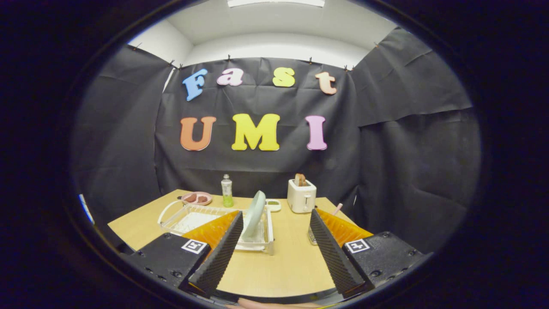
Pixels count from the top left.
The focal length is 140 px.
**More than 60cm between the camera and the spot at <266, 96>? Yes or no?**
yes

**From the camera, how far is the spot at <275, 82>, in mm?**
969mm

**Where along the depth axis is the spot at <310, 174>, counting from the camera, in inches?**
40.4in

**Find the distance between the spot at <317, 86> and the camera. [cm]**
100.0cm

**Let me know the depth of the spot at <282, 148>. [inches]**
39.6in

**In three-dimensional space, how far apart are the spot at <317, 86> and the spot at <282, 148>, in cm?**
69.8cm

